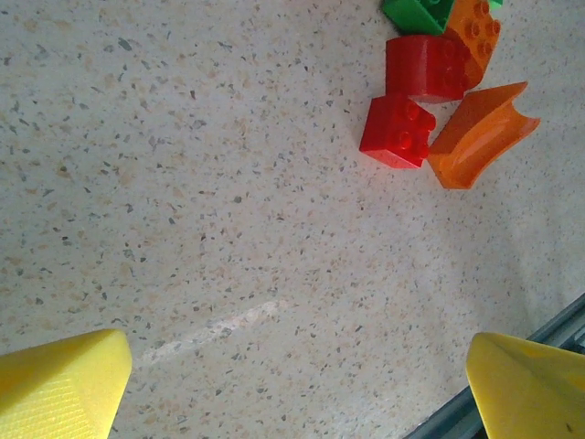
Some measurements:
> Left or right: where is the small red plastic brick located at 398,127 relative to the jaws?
From what I can see, right.
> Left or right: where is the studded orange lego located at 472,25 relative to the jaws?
From what I can see, right.
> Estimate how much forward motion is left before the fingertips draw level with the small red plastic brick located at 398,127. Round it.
12 cm.
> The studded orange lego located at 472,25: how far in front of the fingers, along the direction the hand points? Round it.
Around 17 cm forward.
